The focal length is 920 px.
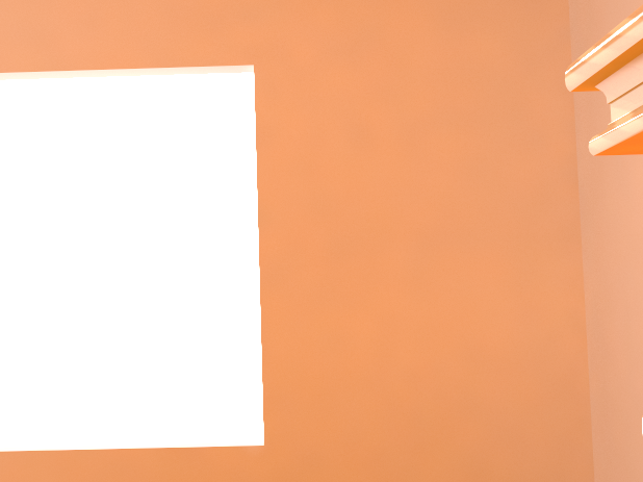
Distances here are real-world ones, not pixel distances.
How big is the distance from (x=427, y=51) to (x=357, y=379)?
3.94ft

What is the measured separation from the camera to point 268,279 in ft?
10.7

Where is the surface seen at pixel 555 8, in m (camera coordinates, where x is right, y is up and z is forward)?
(0.84, 0.84, 3.42)

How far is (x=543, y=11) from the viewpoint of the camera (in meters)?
3.42

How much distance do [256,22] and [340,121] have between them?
474mm

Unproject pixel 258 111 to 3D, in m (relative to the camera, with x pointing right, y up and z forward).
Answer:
(-0.23, 0.46, 3.32)

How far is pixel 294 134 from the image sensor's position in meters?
3.32

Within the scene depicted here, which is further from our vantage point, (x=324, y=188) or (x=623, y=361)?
(x=324, y=188)

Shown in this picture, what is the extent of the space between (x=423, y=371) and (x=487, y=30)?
1243mm

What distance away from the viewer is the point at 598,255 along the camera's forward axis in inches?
126

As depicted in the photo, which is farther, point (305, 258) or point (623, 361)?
point (305, 258)

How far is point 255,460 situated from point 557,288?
1220 millimetres

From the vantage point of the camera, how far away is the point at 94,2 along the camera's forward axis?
3.32m

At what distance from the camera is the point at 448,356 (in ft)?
10.8

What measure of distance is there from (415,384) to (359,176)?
76 cm

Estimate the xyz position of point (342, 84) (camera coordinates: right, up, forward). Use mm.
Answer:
(75, 562, 3348)

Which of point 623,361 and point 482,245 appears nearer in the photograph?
point 623,361

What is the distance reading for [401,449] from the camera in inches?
128

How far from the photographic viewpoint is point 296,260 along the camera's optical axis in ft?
10.8

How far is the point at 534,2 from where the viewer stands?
342 cm

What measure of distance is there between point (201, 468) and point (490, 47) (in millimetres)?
1823
